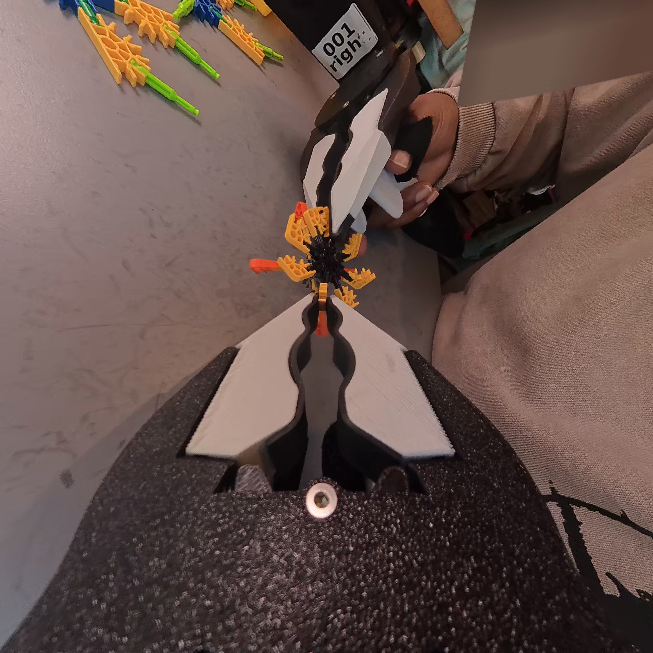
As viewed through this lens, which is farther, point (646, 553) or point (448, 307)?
point (448, 307)

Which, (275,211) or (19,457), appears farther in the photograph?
(275,211)

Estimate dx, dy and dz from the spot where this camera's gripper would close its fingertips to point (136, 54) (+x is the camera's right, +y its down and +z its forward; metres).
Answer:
(-0.108, -0.140, 0.003)

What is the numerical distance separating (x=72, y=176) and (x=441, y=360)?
0.915ft

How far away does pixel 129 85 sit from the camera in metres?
0.154

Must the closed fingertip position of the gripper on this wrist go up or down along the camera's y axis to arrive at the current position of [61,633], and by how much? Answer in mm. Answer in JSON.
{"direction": "down", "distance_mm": 58}

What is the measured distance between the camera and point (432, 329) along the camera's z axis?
293 millimetres

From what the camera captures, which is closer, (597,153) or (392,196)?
(392,196)

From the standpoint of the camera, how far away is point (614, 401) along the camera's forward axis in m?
0.156

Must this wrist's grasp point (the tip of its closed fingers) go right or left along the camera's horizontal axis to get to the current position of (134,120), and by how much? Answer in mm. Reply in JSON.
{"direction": "left", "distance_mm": 104}

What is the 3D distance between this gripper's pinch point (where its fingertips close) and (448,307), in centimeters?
20.5

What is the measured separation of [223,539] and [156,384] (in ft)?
0.296

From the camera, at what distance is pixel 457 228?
0.413 m

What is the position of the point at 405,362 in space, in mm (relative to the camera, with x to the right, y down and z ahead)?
(26, 12, 91)

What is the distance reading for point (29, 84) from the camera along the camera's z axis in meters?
0.122

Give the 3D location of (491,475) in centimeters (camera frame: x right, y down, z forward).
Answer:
(3.6, 3.3, 6.0)

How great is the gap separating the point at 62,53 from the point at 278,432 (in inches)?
8.33

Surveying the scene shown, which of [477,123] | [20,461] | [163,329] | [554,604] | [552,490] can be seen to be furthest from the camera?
[477,123]

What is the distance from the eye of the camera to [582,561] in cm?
16.0

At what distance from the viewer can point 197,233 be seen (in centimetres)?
15.2

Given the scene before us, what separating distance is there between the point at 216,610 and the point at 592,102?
42.7 centimetres

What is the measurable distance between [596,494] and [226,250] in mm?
255

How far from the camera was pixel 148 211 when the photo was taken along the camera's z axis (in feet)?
0.454

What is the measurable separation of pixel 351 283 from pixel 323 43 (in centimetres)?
18.1

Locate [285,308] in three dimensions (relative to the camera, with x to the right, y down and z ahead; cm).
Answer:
(-2.6, -1.1, 17.5)

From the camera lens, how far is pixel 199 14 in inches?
8.21

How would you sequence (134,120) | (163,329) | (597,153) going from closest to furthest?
(163,329) → (134,120) → (597,153)
